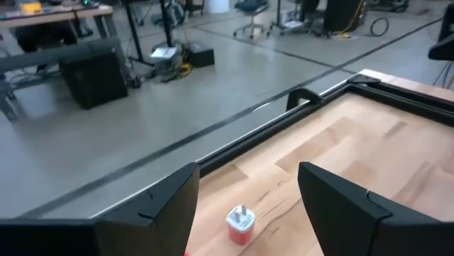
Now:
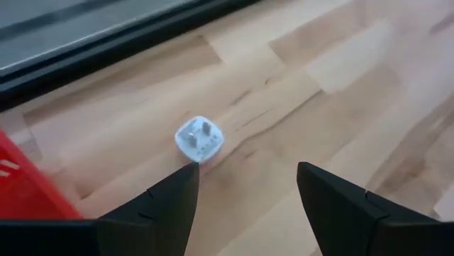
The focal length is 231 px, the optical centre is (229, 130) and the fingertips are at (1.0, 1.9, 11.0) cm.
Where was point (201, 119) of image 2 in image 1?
[240, 206]
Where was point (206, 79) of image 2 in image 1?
[240, 188]
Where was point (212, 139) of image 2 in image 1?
[248, 217]
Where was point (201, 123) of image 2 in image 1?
[240, 208]
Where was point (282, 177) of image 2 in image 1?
[300, 242]
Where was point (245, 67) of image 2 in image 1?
[263, 178]
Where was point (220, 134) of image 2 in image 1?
[252, 214]
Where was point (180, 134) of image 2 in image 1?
[229, 216]
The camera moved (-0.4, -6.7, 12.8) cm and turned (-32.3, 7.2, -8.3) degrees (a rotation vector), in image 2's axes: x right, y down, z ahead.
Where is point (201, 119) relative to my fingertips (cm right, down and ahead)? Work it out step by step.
In image 1: (240, 206)
Lens distortion: small
Without the rotation = (240, 206) rotated by (32.3, -7.2, 8.3) degrees = (209, 71)
Parallax in y = 71 - 119 = -48 px
Pixels from centre = 71 - 130 = -59 px
Depth = (focal length × move down - pixels from centre × move ahead) / parallax = (231 × (-6.7) - (-59) × 12.8) / (-48) = (-1547.7 - (-755.2)) / (-48) = -792.5 / (-48) = 16.5 cm
Right of the camera = (x - centre x) × depth / focal length = (201 - 229) × 16.5 / 231 = -2.0 cm
Down from the camera = (y - centre y) × depth / focal length = (119 - 130) × 16.5 / 231 = -0.8 cm
Offset = (right, down, depth) - fingertips = (-2.0, -0.8, 16.5) - (1.0, 1.9, 11.0) = (-3.0, -2.7, 5.5) cm
Is that point where the fingertips would close? no
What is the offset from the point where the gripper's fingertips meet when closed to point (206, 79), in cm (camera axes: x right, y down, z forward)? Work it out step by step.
In image 1: (240, 188)
Lens distortion: small
Without the rotation = (240, 188) rotated by (32.3, -7.2, 8.3) degrees = (211, 53)
Parallax in y = 53 - 79 = -26 px
Pixels from centre = 53 - 130 = -77 px
Depth = (focal length × move down - pixels from centre × move ahead) / parallax = (231 × (-6.7) - (-77) × 12.8) / (-26) = (-1547.7 - (-985.6)) / (-26) = -562.1 / (-26) = 21.6 cm
Right of the camera = (x - centre x) × depth / focal length = (206 - 229) × 21.6 / 231 = -2.2 cm
Down from the camera = (y - centre y) × depth / focal length = (79 - 130) × 21.6 / 231 = -4.8 cm
Offset = (right, down, depth) - fingertips = (-2.2, -4.8, 21.6) - (1.0, 1.9, 11.0) = (-3.2, -6.7, 10.6) cm
Is that point where the fingertips would close? no
